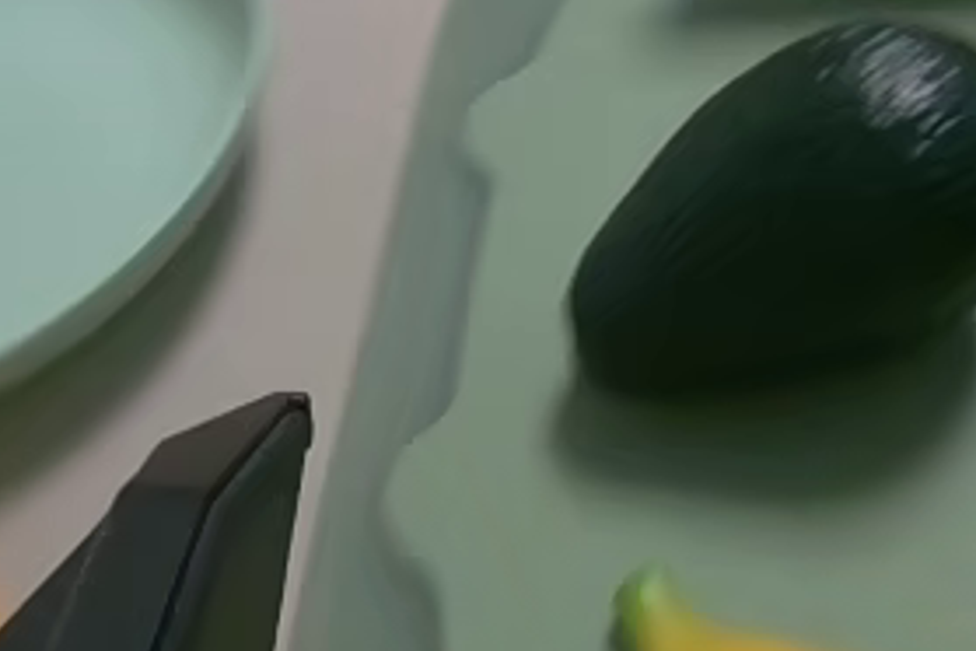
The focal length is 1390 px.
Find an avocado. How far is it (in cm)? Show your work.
Location: (834, 211)
Endpoints: (760, 65), (844, 365)
Apparent span = sqrt((844 - 760)**2 + (365 - 65)**2) = 312 px
Real span ~ 5.5 cm
Depth = focal length * real span / apparent span = 1390 * 5.5 / 312 = 24.5 cm
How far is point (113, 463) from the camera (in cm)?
28.3
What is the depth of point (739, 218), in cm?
23.8
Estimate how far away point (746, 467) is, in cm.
26.7
